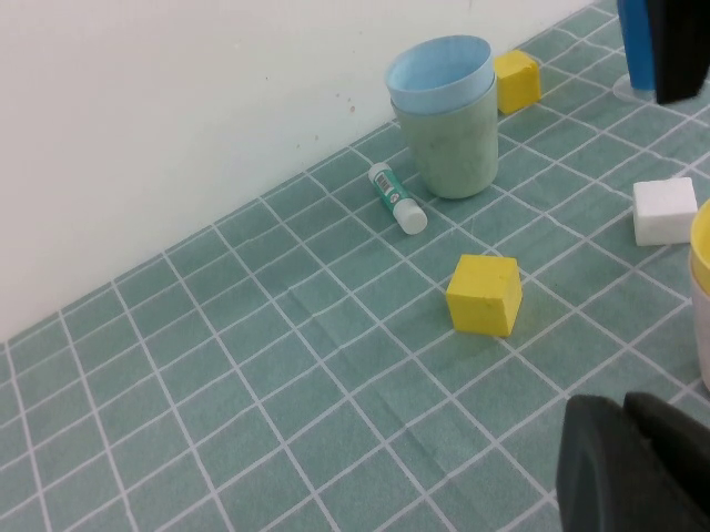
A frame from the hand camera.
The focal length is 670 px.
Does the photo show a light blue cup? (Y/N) Y.
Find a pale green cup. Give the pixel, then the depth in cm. 449,150, 48.5 centimetres
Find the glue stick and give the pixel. 397,198
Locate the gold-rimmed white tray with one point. Not in this picture.
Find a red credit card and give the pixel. Not in view.
